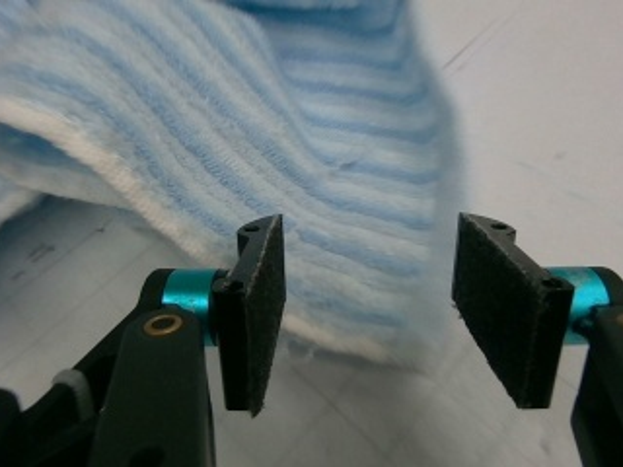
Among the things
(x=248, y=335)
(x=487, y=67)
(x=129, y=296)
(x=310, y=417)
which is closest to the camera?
(x=248, y=335)

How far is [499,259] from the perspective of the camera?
0.263 ft

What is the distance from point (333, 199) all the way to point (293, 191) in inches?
0.60

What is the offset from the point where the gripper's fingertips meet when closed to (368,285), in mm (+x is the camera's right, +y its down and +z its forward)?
(5, 8, 21)

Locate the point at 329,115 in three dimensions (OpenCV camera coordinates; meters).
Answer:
(0.008, -0.047, 0.169)

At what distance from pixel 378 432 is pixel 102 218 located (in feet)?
0.381

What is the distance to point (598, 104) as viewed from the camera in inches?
6.47

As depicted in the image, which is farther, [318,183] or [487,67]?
[487,67]

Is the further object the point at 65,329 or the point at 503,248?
the point at 65,329

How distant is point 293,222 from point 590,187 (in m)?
0.106

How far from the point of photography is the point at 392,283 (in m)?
0.133

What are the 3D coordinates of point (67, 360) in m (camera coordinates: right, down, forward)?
(-0.073, 0.038, 0.128)

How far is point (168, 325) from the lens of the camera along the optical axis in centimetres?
6.8

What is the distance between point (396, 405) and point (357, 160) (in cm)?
8.6

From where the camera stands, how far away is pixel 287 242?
0.454ft

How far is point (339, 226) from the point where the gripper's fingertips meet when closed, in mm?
34

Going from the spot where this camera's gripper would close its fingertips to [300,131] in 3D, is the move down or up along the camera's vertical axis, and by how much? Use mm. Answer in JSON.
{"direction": "up", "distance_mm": 47}

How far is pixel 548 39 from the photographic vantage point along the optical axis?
18.4cm

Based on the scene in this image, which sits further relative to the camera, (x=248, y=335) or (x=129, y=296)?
(x=129, y=296)

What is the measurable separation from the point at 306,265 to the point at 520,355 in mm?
77

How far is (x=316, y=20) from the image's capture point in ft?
0.626

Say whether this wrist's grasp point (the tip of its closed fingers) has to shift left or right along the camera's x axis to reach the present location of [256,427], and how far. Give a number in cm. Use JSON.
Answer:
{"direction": "left", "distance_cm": 2.8}

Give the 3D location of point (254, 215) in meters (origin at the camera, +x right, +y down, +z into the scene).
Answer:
(-0.018, -0.006, 0.136)

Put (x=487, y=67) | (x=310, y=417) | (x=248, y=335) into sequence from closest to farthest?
(x=248, y=335) → (x=310, y=417) → (x=487, y=67)

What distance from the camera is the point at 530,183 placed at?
148mm

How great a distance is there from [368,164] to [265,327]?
0.301 feet

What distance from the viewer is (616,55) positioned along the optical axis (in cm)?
17.7
